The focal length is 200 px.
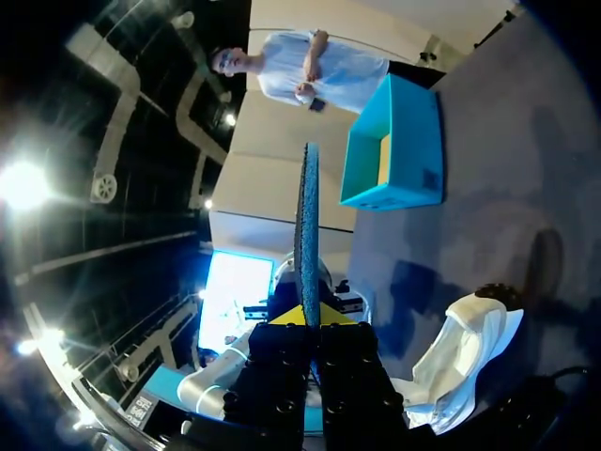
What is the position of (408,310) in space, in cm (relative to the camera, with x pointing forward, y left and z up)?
(41.3, -22.7, -19.2)

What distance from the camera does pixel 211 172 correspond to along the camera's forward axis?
4.562 m

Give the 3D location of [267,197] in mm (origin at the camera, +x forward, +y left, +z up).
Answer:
(1849, 451, 321)

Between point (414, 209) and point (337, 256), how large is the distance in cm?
156.7

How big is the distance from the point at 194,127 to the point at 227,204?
129.01 inches

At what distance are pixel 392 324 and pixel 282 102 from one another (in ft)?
7.535

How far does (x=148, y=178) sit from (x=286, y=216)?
3145 millimetres

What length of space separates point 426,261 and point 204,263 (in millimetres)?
5509

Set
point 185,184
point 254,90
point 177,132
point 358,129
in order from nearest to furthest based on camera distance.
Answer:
point 358,129 → point 254,90 → point 177,132 → point 185,184

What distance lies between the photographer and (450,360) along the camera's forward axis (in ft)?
0.662

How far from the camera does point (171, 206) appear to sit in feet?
11.482

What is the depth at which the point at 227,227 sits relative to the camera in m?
1.854

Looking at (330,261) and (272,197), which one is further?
(330,261)

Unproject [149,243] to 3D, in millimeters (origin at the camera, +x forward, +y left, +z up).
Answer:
(3018, 3373, -260)

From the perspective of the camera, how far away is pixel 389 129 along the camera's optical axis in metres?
0.599

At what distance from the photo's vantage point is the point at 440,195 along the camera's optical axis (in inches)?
13.75

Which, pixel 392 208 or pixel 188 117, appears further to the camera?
pixel 188 117

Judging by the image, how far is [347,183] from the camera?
696 millimetres

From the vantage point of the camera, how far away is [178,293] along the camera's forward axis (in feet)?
13.051

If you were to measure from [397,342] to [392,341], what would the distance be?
0.088 ft

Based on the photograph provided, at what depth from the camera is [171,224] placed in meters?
3.601

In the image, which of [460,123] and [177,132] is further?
[177,132]

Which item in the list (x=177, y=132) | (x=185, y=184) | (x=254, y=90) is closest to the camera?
(x=254, y=90)
